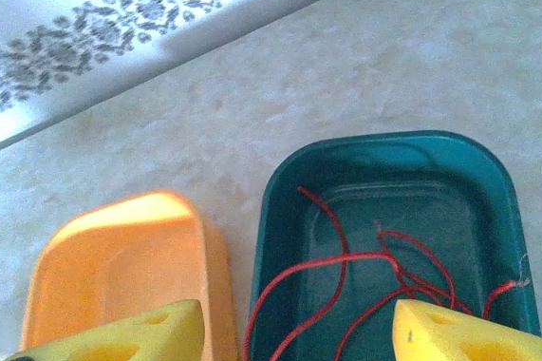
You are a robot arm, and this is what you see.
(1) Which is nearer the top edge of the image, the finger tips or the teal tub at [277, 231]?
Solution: The teal tub at [277, 231]
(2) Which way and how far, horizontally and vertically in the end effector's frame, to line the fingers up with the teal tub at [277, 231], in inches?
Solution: 0.5 in left, then 3.2 in down
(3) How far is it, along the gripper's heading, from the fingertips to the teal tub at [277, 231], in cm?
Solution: Roughly 16.2 cm
